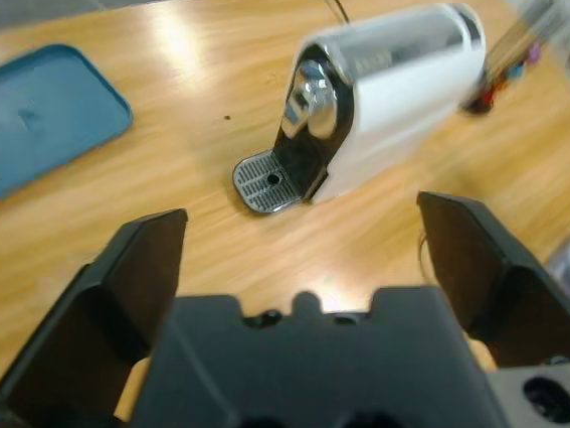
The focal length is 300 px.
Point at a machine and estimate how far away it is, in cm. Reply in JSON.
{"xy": [382, 102], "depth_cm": 26.3}
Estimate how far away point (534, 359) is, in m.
0.070
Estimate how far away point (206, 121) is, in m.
0.433
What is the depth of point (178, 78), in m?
0.442
